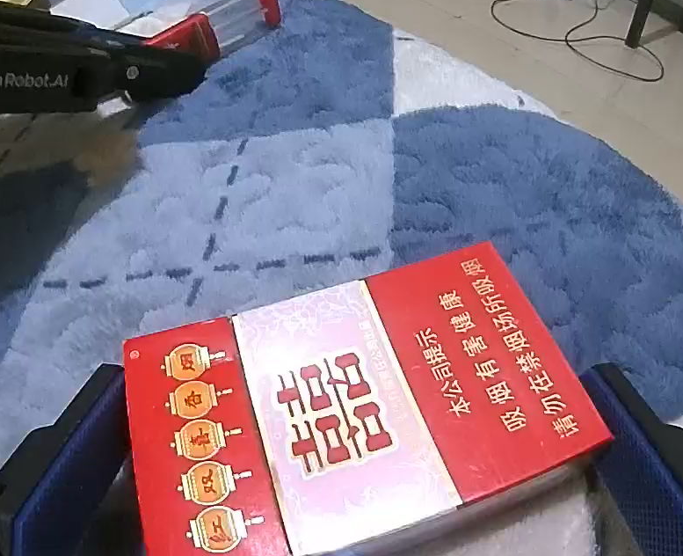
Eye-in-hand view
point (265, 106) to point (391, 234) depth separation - 4 centimeters
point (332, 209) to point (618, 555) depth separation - 7 centimeters
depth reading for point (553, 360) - 10 centimeters
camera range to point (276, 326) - 11 centimeters
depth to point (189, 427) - 10 centimeters
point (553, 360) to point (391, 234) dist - 7 centimeters
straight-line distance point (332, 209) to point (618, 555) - 12 centimeters
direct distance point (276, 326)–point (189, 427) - 3 centimeters
